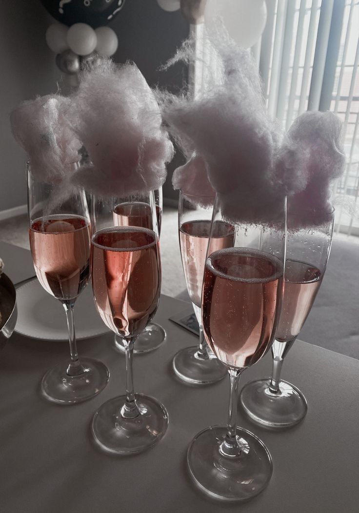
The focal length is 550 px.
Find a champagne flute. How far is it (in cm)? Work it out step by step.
Pixel: (238, 348)
Edge pixels: (226, 498), (249, 223)
Size in the image = √((249 - 226)² + (498 - 223)²) = 276 px
Real size ≈ 20.6 cm
Depth = focal length · real size / size in the image = 550 · 20.6 / 276 = 41.1 cm
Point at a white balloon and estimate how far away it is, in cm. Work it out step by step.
Pixel: (81, 39)
Edge pixels: (75, 23), (88, 53)
Size in the image = √((88 - 75)² + (53 - 23)²) = 33 px
Real size ≈ 12.2 cm
Depth = focal length · real size / size in the image = 550 · 12.2 / 33 = 203.3 cm
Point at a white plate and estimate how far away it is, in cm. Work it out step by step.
Pixel: (52, 314)
Edge pixels: (18, 307), (105, 325)
Size in the image = √((105 - 18)² + (325 - 307)²) = 89 px
Real size ≈ 9.6 cm
Depth = focal length · real size / size in the image = 550 · 9.6 / 89 = 59.3 cm
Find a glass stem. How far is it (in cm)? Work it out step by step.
Pixel: (230, 435)
Edge pixels: (229, 456), (235, 370)
Size in the image = √((235 - 229)² + (456 - 370)²) = 86 px
Real size ≈ 6.9 cm
Depth = focal length · real size / size in the image = 550 · 6.9 / 86 = 44.1 cm
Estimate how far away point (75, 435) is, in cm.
44.3
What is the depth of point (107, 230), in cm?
45.4
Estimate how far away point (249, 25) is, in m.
1.686
